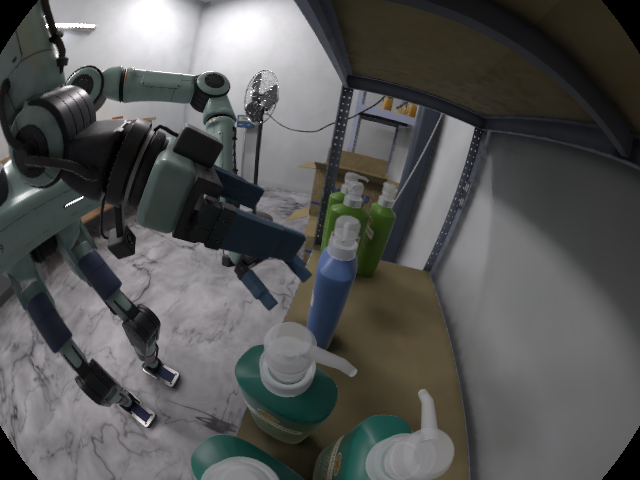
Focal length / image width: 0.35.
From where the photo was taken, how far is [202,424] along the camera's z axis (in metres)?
0.503

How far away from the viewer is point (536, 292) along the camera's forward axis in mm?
237

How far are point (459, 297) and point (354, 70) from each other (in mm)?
621

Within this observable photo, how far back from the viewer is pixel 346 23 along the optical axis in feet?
0.606

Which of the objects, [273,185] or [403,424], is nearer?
[403,424]

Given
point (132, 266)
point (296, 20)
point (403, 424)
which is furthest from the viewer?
point (296, 20)

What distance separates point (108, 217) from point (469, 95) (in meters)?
2.562

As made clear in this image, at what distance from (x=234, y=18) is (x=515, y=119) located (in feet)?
10.314

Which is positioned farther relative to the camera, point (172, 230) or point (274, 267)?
point (274, 267)

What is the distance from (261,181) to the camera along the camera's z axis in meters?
2.622

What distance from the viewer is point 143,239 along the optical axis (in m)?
1.295

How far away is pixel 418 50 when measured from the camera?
213 mm

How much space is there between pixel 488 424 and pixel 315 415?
0.366m

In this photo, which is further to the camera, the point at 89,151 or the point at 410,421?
the point at 410,421

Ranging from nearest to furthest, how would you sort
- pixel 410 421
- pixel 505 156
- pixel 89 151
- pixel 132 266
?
pixel 89 151 → pixel 410 421 → pixel 505 156 → pixel 132 266

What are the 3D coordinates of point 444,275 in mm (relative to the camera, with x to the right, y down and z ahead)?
(385, 110, 610)

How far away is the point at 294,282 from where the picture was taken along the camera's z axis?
4.114 feet

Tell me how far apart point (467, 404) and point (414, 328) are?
227 millimetres

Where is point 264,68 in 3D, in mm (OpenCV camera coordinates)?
(-626, -1934, 1942)

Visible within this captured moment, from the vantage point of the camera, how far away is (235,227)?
0.143 metres

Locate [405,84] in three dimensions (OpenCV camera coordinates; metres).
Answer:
(0.208, -0.378, 0.423)

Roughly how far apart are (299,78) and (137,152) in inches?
98.60

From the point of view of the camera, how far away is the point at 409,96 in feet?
1.503
